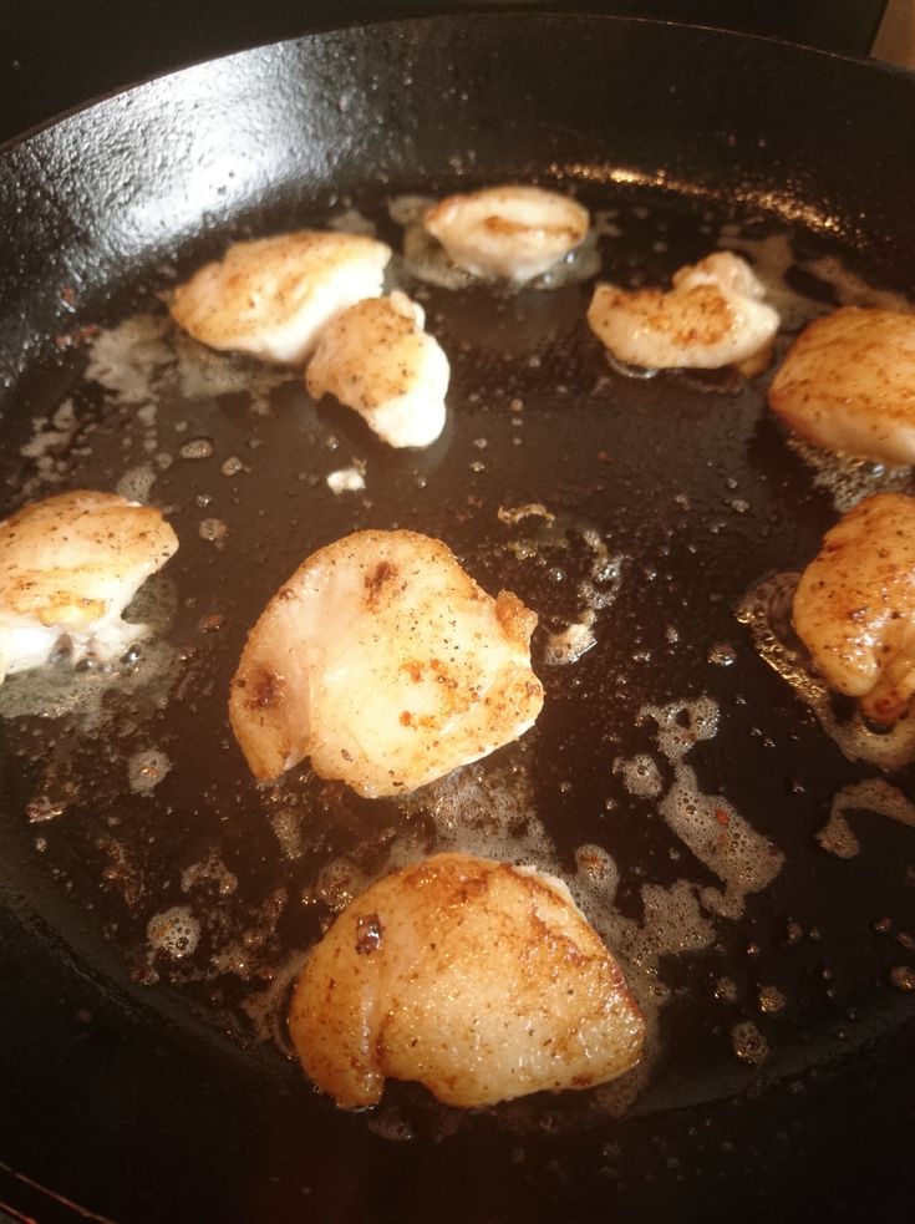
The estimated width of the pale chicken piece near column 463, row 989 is 0.068m.
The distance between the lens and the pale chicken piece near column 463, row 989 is 0.273m.
